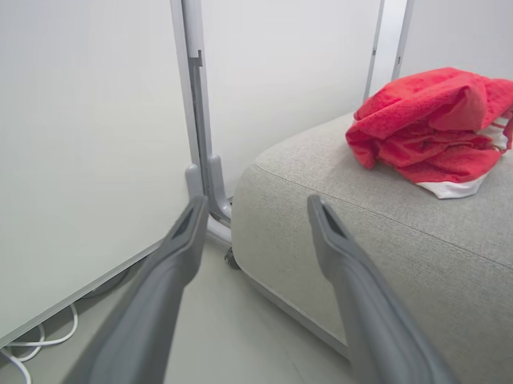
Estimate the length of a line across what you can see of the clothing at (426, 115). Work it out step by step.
True span ≈ 17.9 cm
Edge pixels: (375, 94), (509, 149)
Apparent span = √((509 - 375)² + (149 - 94)²) = 145 px
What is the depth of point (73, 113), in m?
0.434
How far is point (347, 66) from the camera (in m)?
1.231
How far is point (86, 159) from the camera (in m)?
0.472
